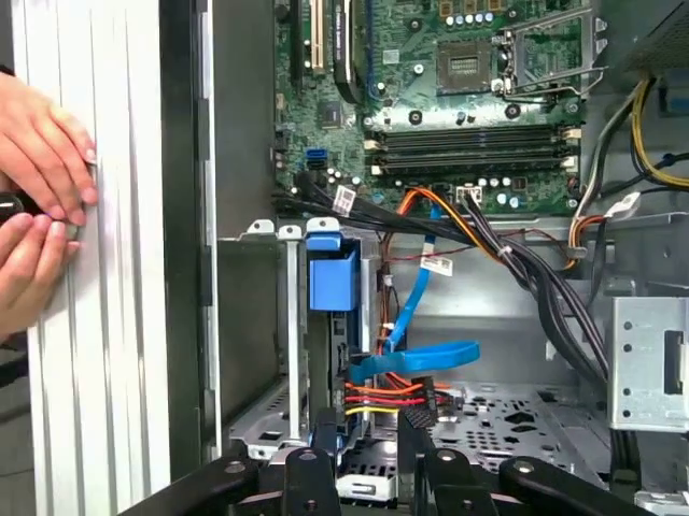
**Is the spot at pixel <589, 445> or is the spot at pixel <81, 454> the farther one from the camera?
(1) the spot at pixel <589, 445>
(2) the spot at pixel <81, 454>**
(2) the spot at pixel <81, 454>

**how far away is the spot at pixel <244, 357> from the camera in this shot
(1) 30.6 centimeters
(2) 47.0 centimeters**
(1) 30.6 centimeters

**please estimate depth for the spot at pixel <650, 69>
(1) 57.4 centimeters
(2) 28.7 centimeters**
(2) 28.7 centimeters

